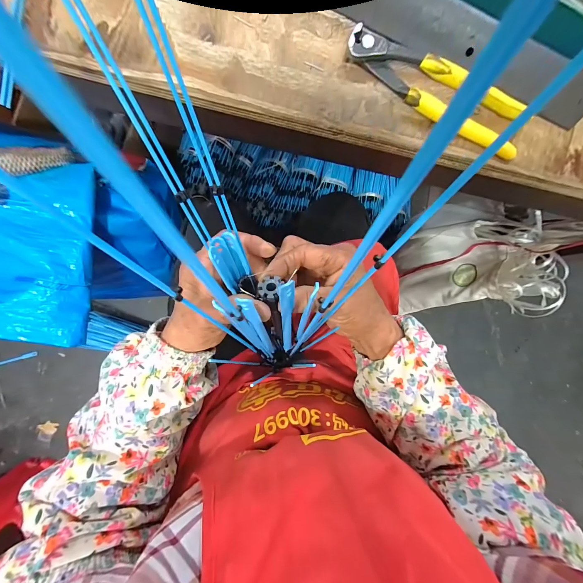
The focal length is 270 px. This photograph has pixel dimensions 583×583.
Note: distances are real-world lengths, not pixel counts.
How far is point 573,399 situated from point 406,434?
1.400 metres

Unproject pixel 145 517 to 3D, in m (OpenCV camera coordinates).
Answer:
(-0.131, 0.205, 0.247)

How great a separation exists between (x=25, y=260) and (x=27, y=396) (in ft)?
2.726

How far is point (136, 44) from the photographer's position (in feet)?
0.690

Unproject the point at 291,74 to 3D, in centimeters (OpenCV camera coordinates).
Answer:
(0.0, -17.8, 22.4)

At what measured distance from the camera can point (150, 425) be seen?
0.238 meters

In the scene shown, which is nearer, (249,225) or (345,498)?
(345,498)

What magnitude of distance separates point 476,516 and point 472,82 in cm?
29.1

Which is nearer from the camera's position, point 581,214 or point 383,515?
point 383,515

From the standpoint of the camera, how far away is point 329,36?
23.1 centimetres

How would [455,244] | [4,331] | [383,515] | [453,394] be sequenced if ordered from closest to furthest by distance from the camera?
[383,515] < [453,394] < [4,331] < [455,244]

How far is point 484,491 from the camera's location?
0.226m

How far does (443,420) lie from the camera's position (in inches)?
10.12

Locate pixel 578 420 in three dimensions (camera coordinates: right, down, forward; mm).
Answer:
(1201, 541, 1140)

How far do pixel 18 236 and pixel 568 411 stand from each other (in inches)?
71.36

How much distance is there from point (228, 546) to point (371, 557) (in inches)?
3.45

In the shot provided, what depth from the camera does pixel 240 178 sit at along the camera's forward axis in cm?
84.1

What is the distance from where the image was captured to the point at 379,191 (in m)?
0.845

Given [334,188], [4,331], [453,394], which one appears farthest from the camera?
[334,188]

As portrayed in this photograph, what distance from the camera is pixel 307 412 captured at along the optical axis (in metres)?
0.289

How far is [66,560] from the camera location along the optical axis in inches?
7.95

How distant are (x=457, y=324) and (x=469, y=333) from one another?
7.0 centimetres

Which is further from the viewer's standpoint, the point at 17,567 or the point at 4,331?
the point at 4,331
